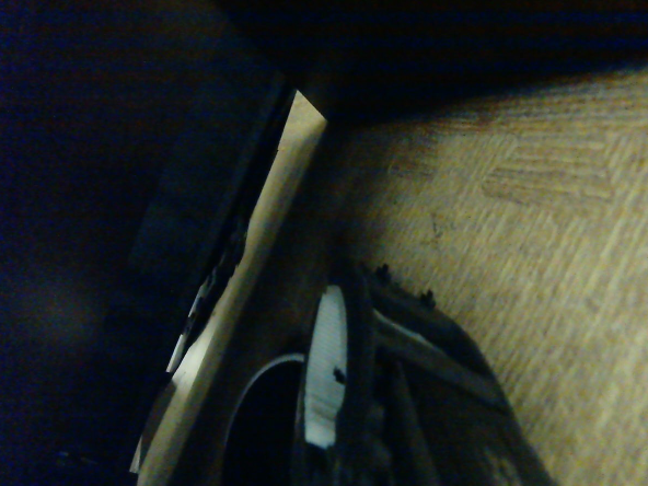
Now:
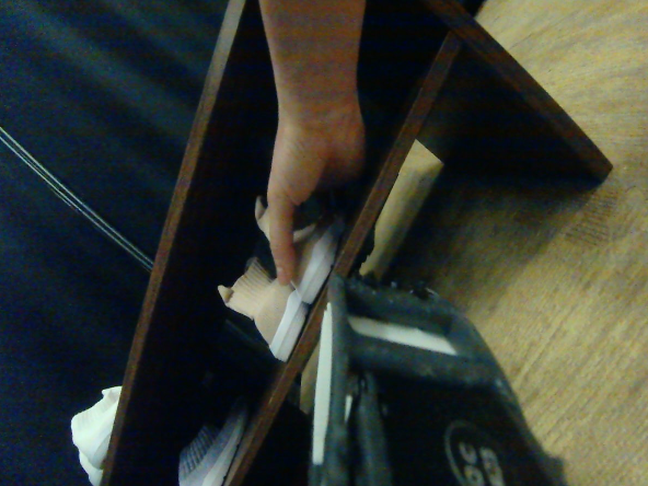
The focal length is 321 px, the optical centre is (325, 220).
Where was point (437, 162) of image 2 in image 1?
[319, 121]
